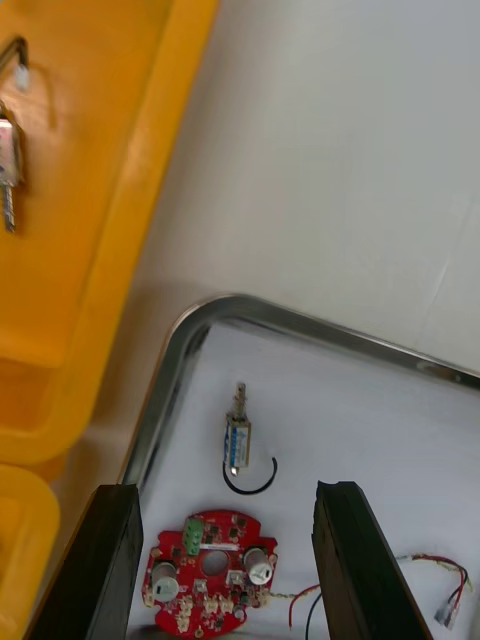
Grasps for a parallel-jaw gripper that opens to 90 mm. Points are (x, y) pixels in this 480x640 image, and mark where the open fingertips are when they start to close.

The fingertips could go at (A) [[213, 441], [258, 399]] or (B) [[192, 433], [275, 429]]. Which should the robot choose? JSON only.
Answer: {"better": "B", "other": "slips"}

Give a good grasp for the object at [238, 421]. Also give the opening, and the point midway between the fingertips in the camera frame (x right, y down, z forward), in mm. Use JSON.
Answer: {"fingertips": [[208, 427], [261, 428]], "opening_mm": 36, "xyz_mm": [3, 76, 254]}

